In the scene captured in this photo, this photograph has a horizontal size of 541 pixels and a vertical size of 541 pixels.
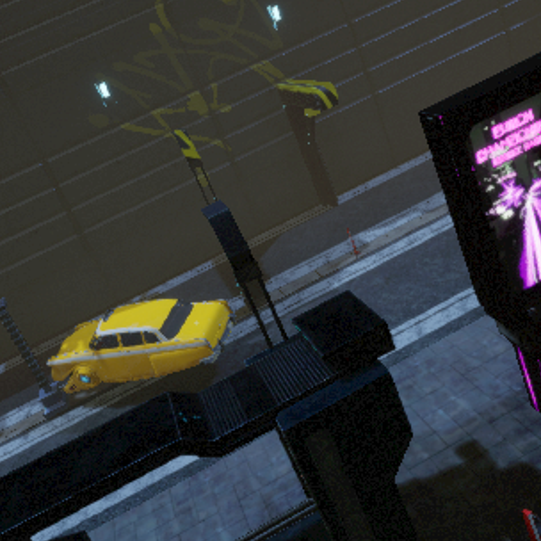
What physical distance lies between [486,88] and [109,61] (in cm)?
1396

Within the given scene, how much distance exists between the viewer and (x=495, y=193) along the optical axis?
26.8 ft

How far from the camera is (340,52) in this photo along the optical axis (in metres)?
20.4

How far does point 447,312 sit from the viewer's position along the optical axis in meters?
14.1

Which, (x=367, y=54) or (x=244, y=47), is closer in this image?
(x=244, y=47)

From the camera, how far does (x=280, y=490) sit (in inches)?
453

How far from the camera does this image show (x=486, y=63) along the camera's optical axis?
2247cm

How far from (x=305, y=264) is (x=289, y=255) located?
1074 millimetres

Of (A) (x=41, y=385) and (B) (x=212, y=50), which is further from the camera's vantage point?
(B) (x=212, y=50)

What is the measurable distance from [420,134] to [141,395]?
14.6 m

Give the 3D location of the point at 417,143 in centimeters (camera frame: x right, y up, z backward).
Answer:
(573, 516, -2271)

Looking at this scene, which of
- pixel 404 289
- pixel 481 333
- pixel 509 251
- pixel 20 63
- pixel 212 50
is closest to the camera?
pixel 509 251

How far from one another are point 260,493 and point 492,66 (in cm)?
1877

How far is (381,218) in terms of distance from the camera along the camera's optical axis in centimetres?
1936

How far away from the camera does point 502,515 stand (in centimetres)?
974

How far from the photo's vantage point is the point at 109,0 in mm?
17008

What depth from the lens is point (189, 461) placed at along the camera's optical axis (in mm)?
12928

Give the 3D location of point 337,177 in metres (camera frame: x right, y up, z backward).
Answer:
(2.51, 3.74, -22.10)

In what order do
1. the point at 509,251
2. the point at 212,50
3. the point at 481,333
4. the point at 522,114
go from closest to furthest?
1. the point at 522,114
2. the point at 509,251
3. the point at 481,333
4. the point at 212,50

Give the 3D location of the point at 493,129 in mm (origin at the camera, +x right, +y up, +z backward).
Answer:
(2974, 1957, -7814)

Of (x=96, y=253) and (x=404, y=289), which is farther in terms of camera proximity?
(x=96, y=253)

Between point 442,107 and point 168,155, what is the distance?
43.9ft

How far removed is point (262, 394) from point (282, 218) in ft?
46.9
